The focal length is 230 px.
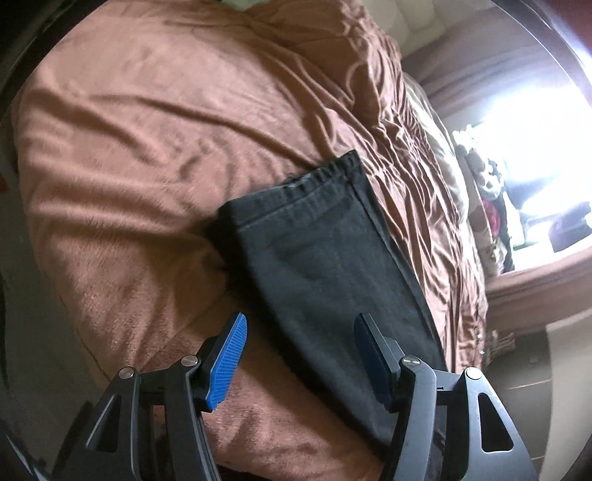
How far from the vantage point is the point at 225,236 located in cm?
13.3

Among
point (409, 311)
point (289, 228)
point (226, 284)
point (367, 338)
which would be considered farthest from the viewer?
point (409, 311)

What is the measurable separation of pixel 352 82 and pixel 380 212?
0.256 meters

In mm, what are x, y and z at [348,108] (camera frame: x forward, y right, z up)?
(351, 96, 274)

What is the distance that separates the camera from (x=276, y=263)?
148 mm

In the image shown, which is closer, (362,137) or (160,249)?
(160,249)

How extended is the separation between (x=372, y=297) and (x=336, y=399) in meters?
0.114

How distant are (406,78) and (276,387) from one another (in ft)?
3.734

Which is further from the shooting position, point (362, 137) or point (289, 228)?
point (362, 137)

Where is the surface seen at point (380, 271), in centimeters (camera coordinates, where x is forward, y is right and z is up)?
(25.6, 9.9, -1.8)

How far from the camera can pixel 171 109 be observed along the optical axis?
0.132 m

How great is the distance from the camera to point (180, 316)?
10.9 centimetres

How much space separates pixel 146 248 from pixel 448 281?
0.677 m

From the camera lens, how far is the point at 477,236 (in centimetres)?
128.1

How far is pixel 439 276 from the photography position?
474 millimetres

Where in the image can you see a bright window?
(536, 122)

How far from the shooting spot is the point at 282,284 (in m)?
0.150

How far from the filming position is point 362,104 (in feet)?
1.171
